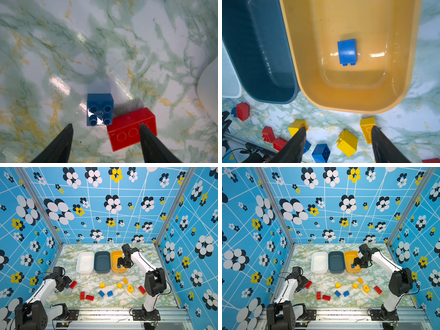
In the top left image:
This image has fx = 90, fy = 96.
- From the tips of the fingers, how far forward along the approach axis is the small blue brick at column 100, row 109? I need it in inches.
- 0.8 inches
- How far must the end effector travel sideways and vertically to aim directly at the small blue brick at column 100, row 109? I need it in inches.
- left by 0.2 inches, up by 0.2 inches
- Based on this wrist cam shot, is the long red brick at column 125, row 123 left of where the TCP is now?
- no
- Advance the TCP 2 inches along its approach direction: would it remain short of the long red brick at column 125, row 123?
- no
